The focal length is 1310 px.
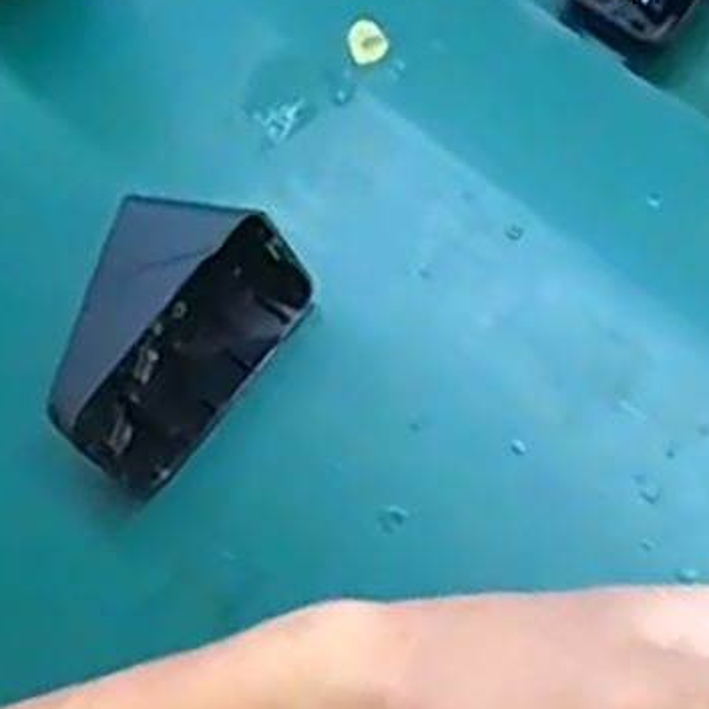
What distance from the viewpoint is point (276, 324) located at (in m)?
0.346

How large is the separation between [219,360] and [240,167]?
56 mm

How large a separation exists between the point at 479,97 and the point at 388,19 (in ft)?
0.117

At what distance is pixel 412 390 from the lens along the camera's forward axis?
33.7 centimetres

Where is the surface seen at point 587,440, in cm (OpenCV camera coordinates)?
(5.9, 2.2, 32.8)

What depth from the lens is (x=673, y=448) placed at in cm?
32.4

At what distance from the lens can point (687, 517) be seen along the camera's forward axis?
31.8 centimetres

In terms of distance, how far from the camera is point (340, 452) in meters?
0.335

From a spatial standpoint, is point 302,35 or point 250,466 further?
point 302,35

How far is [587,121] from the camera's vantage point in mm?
363

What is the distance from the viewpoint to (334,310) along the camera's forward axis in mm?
347

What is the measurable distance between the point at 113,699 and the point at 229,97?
0.181 metres

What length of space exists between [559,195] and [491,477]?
8.1 cm

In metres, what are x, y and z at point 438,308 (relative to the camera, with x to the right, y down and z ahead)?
(0.022, -0.012, 0.345)

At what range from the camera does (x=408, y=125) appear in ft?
1.204

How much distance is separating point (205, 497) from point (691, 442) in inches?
4.88

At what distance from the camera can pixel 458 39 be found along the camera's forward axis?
0.376 metres

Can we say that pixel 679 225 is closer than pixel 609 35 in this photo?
Yes

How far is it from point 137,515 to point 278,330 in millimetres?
59

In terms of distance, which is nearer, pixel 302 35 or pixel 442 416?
pixel 442 416

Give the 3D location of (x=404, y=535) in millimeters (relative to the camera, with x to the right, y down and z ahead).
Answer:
(12, 45, 326)
